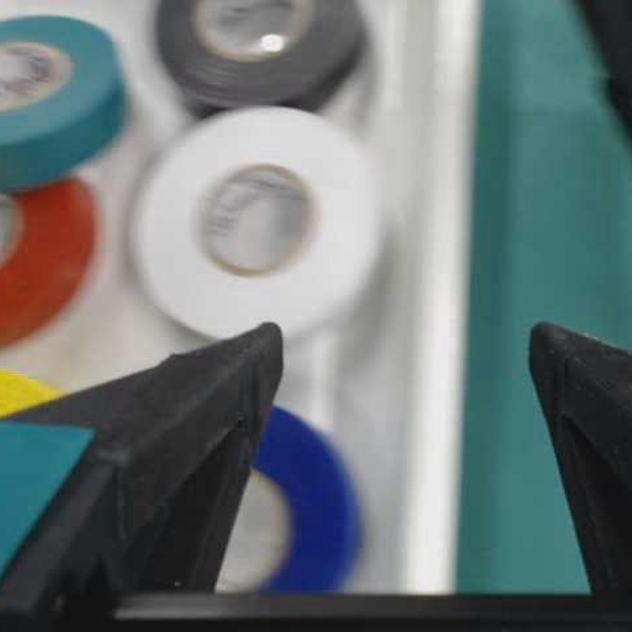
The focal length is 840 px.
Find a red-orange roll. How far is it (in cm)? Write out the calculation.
Pixel: (33, 237)
Edge pixels: (30, 191), (30, 332)
Size in pixels = 332 - 191 = 141 px
Actual size: about 4.5 cm
Depth = focal length * actual size / size in pixels = 840 * 4.5 / 141 = 26.8 cm
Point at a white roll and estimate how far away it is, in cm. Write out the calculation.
Pixel: (258, 227)
Edge pixels: (137, 223), (379, 223)
Size in pixels = 379 - 137 = 242 px
Actual size: about 7.5 cm
Depth = focal length * actual size / size in pixels = 840 * 7.5 / 242 = 26.0 cm
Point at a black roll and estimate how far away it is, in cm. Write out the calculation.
Pixel: (217, 78)
Edge pixels: (161, 57), (360, 57)
Size in pixels = 360 - 161 = 199 px
Actual size: about 6.5 cm
Depth = focal length * actual size / size in pixels = 840 * 6.5 / 199 = 27.4 cm
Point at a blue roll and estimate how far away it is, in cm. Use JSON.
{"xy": [45, 92], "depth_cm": 25.7}
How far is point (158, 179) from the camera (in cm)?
26.1
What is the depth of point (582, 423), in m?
0.132
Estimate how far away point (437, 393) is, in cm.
21.5
